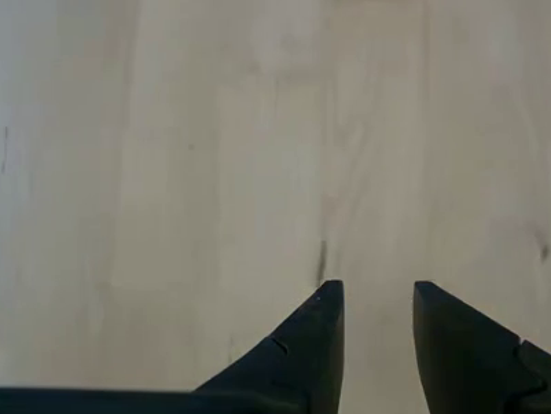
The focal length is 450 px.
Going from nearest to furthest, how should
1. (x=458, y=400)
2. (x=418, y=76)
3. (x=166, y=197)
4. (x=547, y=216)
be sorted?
1. (x=458, y=400)
2. (x=547, y=216)
3. (x=418, y=76)
4. (x=166, y=197)

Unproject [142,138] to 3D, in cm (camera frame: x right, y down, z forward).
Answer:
(-6.1, -3.2, 21.6)

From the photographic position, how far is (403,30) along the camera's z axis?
19.2 cm

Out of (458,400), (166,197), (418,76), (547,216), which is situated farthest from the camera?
(166,197)

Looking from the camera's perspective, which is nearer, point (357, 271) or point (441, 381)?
point (441, 381)

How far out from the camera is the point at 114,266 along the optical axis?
8.12 inches

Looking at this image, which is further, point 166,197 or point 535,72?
point 166,197

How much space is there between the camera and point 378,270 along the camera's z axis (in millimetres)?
174

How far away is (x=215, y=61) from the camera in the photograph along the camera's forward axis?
21.5 centimetres

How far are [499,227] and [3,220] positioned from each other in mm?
226

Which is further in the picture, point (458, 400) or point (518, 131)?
point (518, 131)

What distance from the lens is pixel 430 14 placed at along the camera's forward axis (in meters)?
0.19

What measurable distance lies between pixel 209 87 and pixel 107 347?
4.89 inches

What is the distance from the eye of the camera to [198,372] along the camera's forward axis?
0.18m

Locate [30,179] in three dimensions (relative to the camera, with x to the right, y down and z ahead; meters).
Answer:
(-0.117, -0.013, 0.228)

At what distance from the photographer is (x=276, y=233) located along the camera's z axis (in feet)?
0.62

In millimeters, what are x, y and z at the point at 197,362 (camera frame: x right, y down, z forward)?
(-32, 64, 186)

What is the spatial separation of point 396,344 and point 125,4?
0.21 metres

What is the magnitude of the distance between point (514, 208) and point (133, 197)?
0.16 meters

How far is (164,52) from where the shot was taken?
22.3 centimetres

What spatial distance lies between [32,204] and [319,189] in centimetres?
13.9

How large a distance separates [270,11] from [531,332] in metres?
0.18

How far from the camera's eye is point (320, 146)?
192 mm
